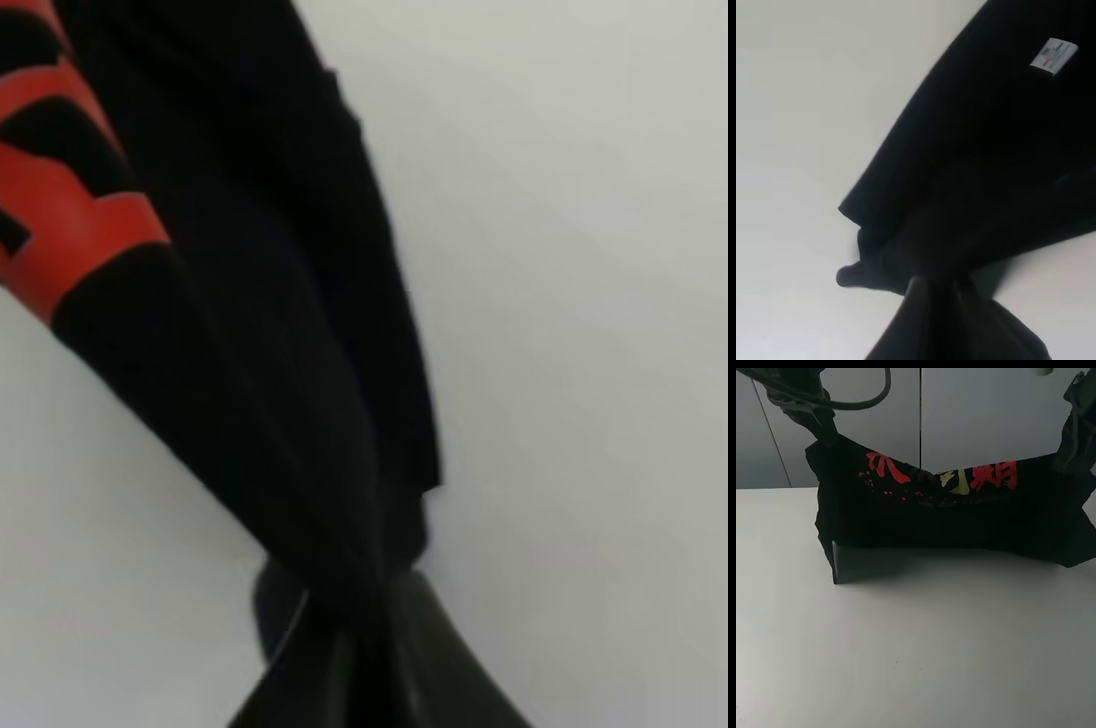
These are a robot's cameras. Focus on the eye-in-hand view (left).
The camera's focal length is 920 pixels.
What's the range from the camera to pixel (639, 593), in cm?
43.2 centimeters
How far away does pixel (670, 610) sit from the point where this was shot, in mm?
439 millimeters
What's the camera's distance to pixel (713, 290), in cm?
43.0 centimeters
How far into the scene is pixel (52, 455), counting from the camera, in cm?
34.0 centimeters
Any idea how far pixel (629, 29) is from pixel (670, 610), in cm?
26.2 centimeters
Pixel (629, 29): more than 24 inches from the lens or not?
no
